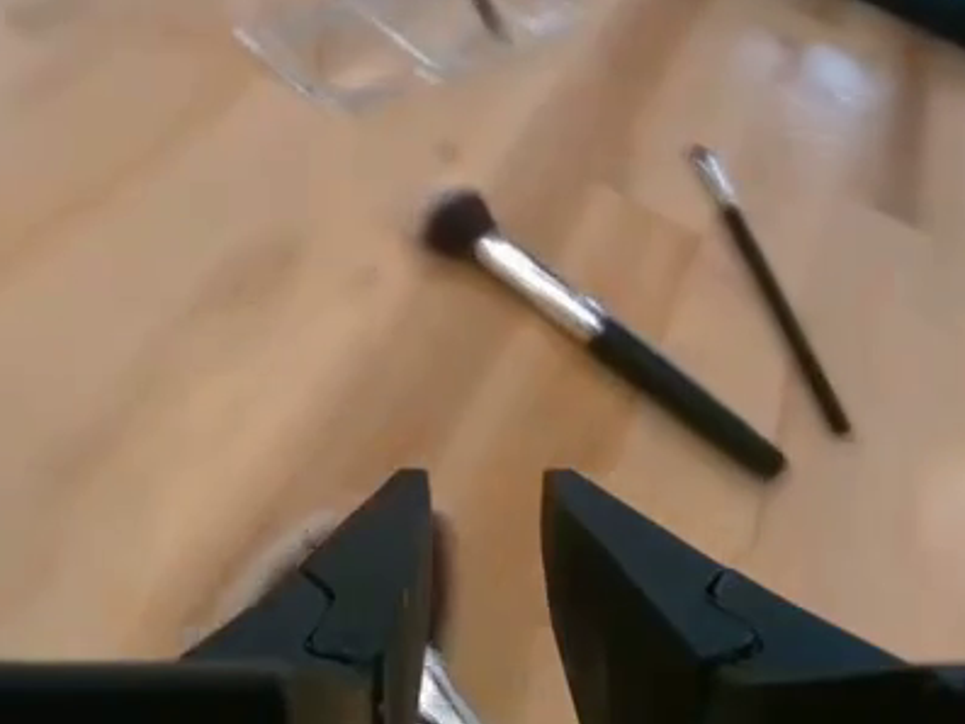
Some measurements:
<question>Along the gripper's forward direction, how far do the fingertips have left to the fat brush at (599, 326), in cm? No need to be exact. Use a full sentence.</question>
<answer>Along the gripper's pointing direction, the fat brush at (599, 326) lies ahead of the fingertips by 15 cm.</answer>
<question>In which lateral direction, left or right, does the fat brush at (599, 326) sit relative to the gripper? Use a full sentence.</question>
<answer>In this image, the fat brush at (599, 326) sits on the gripper's right.</answer>
